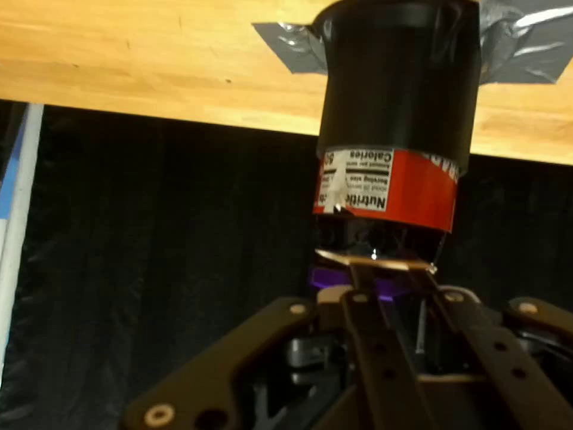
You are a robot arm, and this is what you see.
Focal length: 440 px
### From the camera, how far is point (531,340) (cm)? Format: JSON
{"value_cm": 11.0}

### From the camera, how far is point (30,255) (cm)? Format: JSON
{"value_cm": 85.2}

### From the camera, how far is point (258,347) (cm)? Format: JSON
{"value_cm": 10.2}

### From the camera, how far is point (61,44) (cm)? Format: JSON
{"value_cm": 33.5}

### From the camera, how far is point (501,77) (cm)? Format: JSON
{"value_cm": 26.5}

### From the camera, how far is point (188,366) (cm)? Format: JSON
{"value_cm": 9.7}

